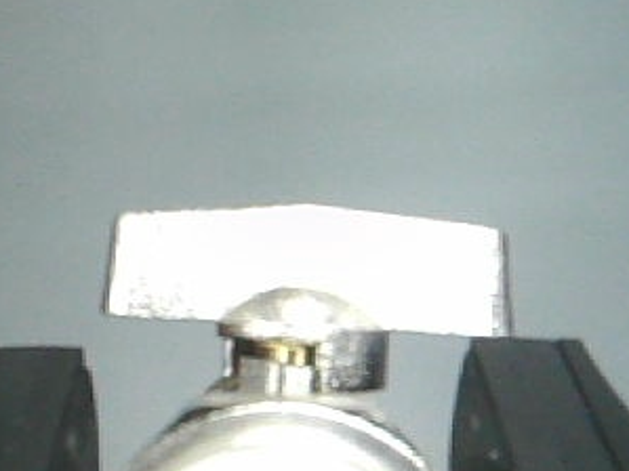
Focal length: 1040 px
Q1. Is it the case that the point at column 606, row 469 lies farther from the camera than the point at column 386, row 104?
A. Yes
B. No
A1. B

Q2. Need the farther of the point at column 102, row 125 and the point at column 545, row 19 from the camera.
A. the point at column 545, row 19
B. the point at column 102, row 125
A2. A

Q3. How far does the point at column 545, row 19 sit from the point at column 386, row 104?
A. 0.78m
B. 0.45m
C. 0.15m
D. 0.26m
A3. B

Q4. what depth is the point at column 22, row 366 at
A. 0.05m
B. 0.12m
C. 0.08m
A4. B

